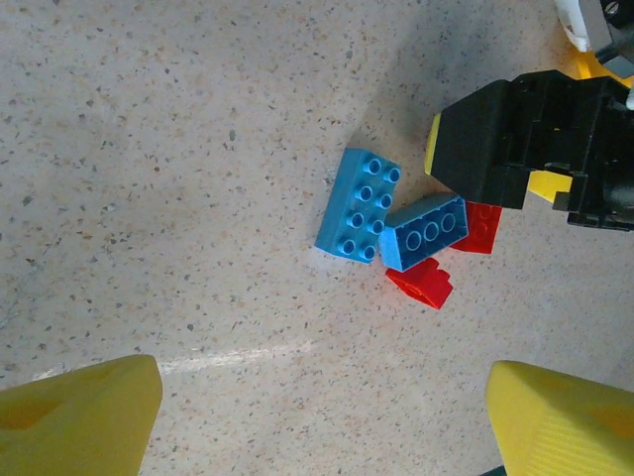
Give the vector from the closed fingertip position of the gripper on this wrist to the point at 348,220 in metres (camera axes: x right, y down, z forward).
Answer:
(0.017, -0.044, 0.127)

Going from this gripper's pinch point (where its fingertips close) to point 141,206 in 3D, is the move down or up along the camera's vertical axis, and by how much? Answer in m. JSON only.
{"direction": "up", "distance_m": 0.049}

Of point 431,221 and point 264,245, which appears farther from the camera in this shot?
point 431,221

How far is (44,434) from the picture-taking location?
58 millimetres

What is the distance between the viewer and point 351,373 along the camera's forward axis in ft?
0.908

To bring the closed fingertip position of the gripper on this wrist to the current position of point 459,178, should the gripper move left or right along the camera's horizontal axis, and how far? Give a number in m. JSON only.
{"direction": "right", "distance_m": 0.074}

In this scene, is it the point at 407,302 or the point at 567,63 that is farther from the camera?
the point at 567,63

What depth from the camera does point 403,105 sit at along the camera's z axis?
250mm

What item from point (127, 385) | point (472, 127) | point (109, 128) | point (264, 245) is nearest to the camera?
point (127, 385)

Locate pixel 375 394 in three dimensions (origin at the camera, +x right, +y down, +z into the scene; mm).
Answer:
(45, 120, 294)

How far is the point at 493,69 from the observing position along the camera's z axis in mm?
284

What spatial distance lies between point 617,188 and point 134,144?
0.225 metres

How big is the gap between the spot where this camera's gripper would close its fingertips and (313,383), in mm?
180

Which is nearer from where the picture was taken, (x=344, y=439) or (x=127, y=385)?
(x=127, y=385)

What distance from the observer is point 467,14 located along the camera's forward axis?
25.9cm

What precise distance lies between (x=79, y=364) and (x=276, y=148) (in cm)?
14.8

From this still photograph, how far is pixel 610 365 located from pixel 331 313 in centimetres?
47.1

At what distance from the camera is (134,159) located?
17.9 cm

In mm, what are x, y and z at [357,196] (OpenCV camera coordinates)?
(23, -23, 219)

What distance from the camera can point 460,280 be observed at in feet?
1.033

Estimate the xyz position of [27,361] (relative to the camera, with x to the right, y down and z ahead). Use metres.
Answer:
(-0.133, 0.057, 0.175)

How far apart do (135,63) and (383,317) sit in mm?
218

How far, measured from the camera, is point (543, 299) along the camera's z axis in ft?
1.270

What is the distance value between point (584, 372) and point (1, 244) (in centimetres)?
58.5

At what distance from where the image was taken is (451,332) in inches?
12.73

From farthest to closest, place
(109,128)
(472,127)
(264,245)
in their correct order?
(264,245) → (472,127) → (109,128)

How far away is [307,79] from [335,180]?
0.059m
